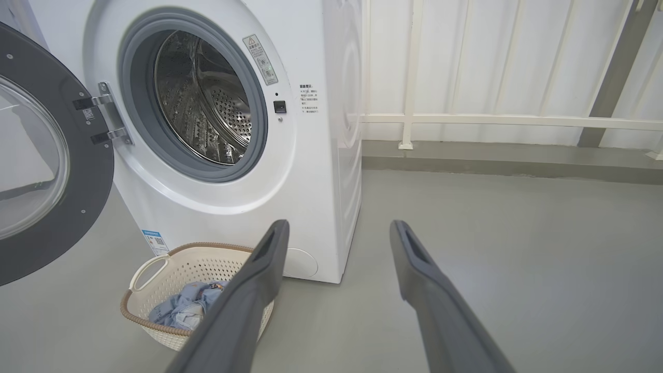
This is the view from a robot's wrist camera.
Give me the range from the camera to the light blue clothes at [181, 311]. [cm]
approx. 54.0 centimeters

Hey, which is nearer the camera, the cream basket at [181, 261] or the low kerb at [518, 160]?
the cream basket

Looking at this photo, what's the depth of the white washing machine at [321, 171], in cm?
approx. 48.5 centimeters

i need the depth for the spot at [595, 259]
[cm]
approx. 66.3 centimeters

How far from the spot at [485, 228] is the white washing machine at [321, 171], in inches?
approx. 25.1 inches

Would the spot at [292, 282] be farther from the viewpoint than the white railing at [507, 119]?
no

